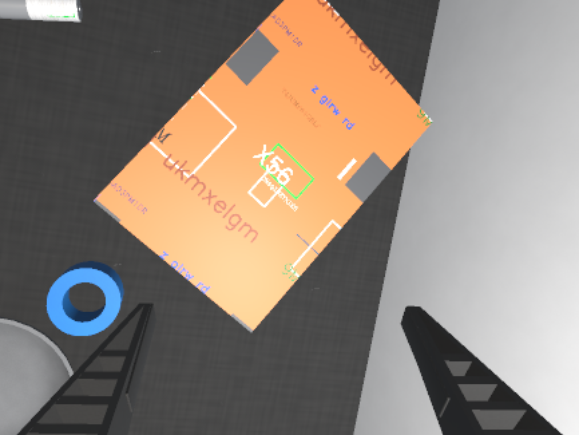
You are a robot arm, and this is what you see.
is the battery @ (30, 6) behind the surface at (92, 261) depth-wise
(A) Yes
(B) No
(B) No

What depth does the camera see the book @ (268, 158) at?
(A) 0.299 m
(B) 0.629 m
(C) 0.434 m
(A) 0.299 m

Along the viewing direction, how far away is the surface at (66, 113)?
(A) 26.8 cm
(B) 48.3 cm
(A) 26.8 cm

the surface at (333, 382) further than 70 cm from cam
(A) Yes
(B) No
(B) No

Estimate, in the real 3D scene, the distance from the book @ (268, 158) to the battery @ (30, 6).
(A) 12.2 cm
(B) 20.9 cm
(B) 20.9 cm

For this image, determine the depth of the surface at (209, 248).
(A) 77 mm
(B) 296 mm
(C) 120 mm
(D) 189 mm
(B) 296 mm

